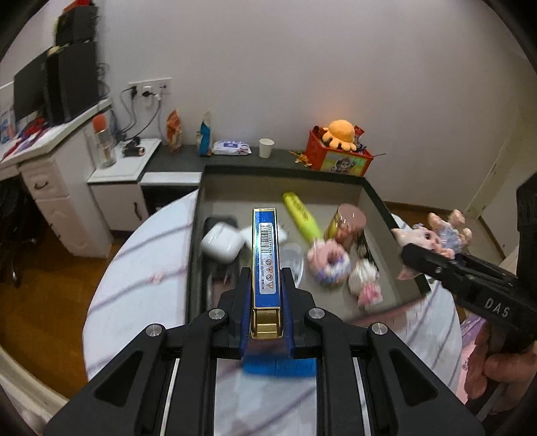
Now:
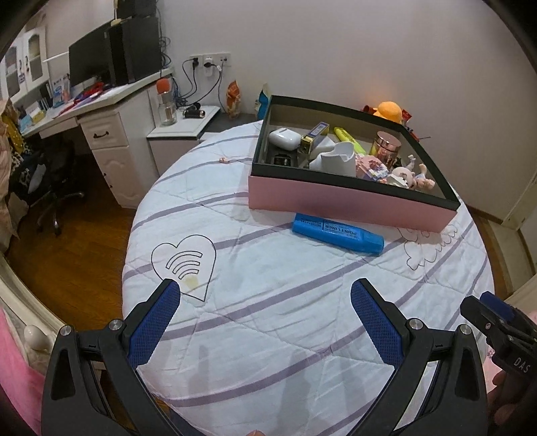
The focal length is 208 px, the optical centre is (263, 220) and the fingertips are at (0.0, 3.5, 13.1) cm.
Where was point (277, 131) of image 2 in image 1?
[212, 234]
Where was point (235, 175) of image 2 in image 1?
[169, 305]
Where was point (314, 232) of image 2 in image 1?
[266, 373]
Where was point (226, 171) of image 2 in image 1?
[158, 298]
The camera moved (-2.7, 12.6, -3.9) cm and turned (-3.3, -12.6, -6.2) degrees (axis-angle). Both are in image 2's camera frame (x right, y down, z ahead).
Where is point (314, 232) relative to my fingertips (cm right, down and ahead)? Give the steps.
Same point in image 1: (266, 373)
Lens distortion: too large to triangulate
Depth ≈ 20.3 cm
Right of the camera = (x − centre x) × depth ÷ focal length = (314 − 263) × 20.3 ÷ 208 = 5.0 cm
Down from the camera = (y − centre y) × depth ÷ focal length = (232 − 220) × 20.3 ÷ 208 = 1.2 cm
From the fingertips = (right, down, depth) − fingertips = (5.0, 1.2, 20.3) − (0.0, 3.5, 13.1) = (5.0, -2.3, 7.2) cm
Between the fingers? no
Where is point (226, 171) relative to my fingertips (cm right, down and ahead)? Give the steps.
Same point in image 1: (158, 298)
Lens distortion: too large to triangulate
Depth ≈ 26.3 cm
Right of the camera ≈ -4.9 cm
Down from the camera ≈ -6.3 cm
From the fingertips = (right, down, depth) − fingertips = (-4.9, -6.3, 26.3) − (0.0, 3.5, 13.1) = (-4.9, -9.8, 13.2) cm
Between the fingers? no
